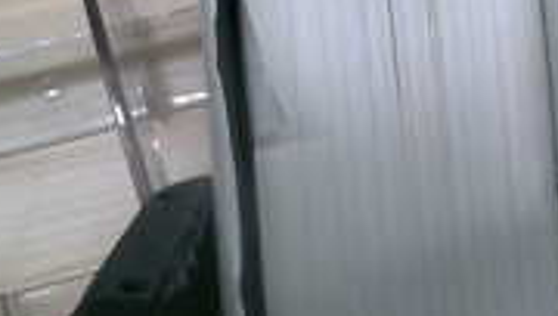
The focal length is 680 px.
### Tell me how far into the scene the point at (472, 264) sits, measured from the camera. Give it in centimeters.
8.5 centimeters

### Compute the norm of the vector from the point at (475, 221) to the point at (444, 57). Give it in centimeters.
2.3 centimeters

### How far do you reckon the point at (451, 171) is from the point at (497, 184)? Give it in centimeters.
0.7 centimeters

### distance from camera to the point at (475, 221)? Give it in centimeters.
9.0 centimeters

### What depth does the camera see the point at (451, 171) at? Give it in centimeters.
9.1 centimeters

